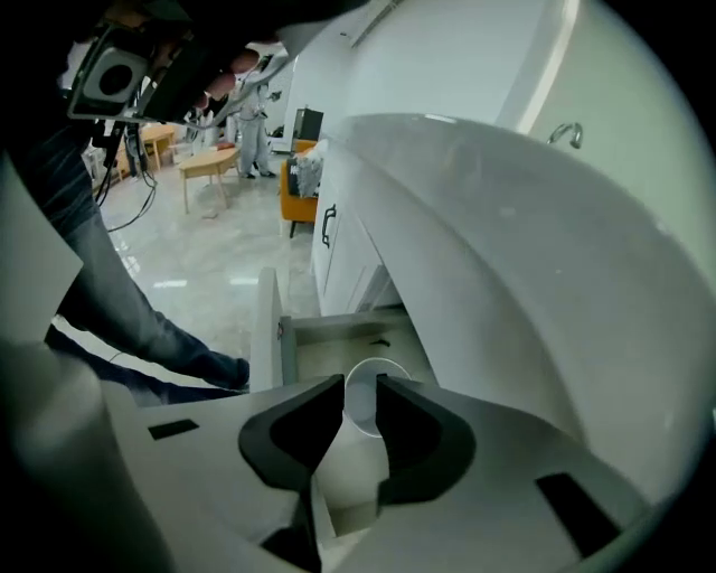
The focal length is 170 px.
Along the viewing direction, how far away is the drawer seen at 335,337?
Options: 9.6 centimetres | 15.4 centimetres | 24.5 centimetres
24.5 centimetres
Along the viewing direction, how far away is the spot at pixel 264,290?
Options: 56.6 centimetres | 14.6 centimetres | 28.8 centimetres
14.6 centimetres
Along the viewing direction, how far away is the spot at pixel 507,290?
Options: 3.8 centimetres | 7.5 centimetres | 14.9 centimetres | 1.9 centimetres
7.5 centimetres
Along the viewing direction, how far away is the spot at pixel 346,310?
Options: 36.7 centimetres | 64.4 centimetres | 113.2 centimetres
36.7 centimetres
